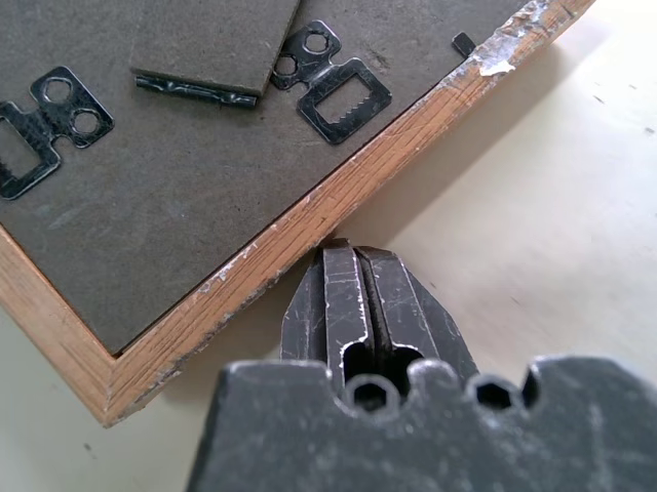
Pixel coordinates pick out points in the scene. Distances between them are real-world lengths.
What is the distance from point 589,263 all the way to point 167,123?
0.386ft

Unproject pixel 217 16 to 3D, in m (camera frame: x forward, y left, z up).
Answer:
(0.102, 0.027, 0.058)

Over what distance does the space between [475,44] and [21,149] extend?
117 millimetres

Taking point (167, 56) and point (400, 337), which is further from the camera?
point (167, 56)

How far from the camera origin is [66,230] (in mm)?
93

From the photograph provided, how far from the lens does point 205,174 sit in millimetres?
96

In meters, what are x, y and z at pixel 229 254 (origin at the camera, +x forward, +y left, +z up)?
(0.092, 0.021, -0.002)

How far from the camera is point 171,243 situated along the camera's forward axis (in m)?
0.09

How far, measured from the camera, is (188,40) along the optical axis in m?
0.10

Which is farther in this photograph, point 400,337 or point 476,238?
point 476,238

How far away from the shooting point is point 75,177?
95 mm

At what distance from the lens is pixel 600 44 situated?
0.418ft

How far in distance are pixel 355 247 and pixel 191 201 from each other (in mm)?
41

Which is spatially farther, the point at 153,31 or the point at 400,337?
the point at 153,31

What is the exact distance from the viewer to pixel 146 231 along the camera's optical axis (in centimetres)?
9.4

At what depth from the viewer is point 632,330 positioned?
0.350 ft

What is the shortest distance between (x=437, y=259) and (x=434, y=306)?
4.2cm

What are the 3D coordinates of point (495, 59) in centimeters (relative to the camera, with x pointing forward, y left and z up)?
(10.0, -4.3, 4.7)

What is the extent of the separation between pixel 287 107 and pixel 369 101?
0.79 inches

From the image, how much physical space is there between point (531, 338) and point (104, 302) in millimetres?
106

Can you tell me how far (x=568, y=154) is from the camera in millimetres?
119
